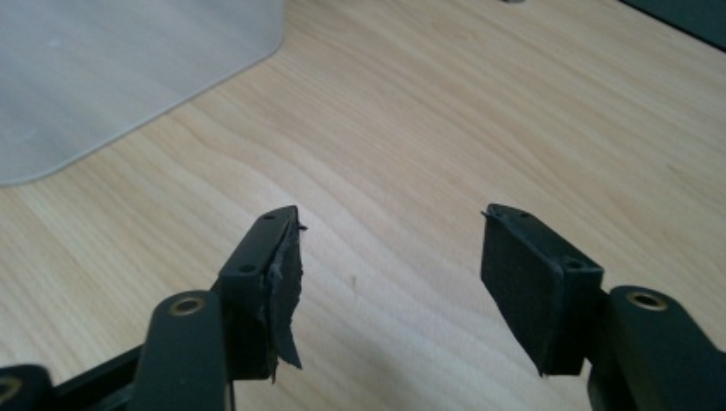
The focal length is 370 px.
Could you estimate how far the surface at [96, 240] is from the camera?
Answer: 148 mm
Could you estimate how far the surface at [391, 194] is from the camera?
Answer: 183 mm
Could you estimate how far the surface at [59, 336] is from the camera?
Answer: 128 mm
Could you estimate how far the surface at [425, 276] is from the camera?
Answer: 163 mm
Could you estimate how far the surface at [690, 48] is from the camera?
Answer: 316 mm
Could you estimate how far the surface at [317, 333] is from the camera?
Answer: 143 mm
